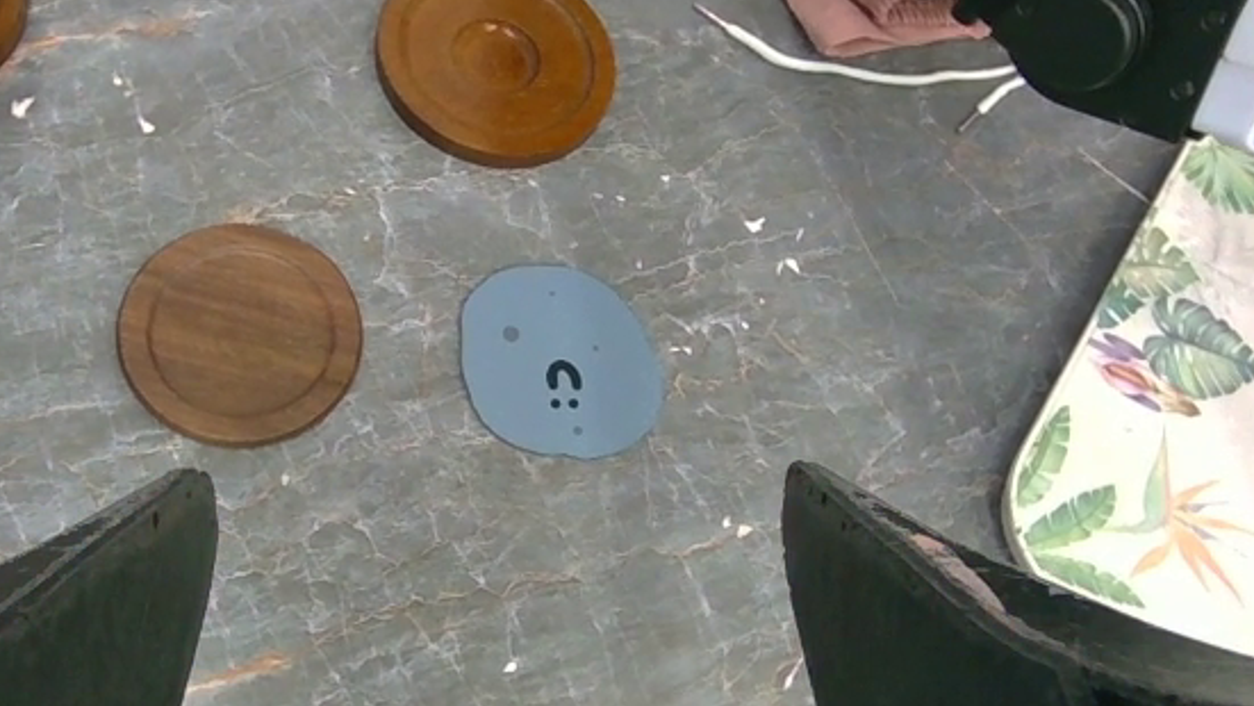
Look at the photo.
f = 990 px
| depth reading for the blue coaster (inches) | 15.9 |
| gripper opening for the blue coaster (inches) | 3.2 |
